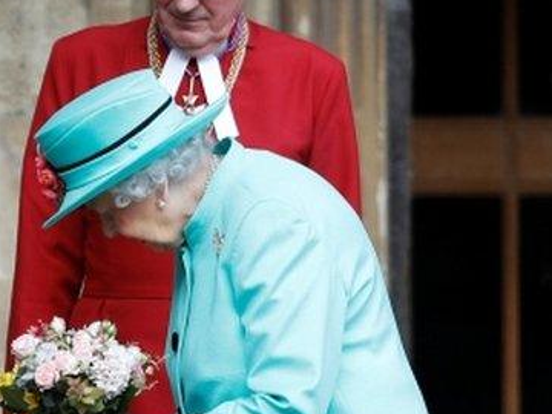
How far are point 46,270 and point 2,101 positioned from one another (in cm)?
266

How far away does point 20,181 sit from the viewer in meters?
16.2

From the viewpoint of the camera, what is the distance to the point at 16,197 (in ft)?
54.8

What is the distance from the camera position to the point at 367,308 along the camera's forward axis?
37.2ft

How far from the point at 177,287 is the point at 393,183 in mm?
5214

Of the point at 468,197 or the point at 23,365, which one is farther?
the point at 468,197

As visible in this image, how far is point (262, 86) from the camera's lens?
14081 millimetres

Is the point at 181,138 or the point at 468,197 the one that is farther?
the point at 468,197

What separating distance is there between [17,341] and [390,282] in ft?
16.5

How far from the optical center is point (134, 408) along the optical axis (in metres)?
14.0

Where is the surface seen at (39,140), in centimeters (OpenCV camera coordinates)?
(-38, -11, 1170)

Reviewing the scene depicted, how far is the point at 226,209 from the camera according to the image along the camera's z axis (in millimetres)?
11251

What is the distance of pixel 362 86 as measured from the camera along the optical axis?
54.2 ft

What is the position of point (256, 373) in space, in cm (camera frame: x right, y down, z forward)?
(-3, 25, 1107)

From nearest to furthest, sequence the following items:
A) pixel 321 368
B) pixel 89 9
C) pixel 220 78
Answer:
pixel 321 368 < pixel 220 78 < pixel 89 9

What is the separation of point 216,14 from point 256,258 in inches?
107

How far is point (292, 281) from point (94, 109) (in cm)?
55

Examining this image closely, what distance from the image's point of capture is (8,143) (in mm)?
16709

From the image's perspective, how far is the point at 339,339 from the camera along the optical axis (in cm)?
1115

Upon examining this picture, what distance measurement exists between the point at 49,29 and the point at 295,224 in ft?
18.3

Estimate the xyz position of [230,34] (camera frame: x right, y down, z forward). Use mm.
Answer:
(-86, -329, 14082)

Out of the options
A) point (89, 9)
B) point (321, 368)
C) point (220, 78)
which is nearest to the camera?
point (321, 368)

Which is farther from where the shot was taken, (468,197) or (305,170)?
(468,197)
